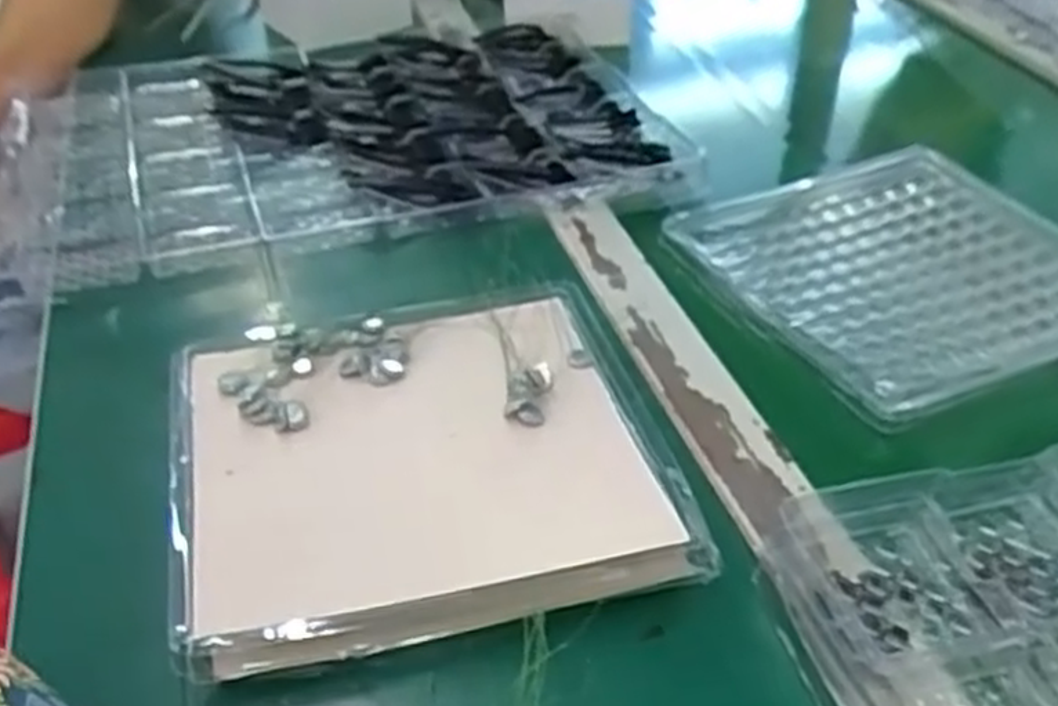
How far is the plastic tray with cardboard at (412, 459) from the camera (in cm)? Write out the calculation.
Endpoints: (170, 623), (709, 529)
True size ≈ 24.3 cm
Size in the image = sqrt((709 - 170)^2 + (623 - 529)^2) = 547 px
Focal length ≈ 1050 px
Distance from the camera = focal length * true size / size in the image = 1050 * 24.3 / 547 = 46.6 cm
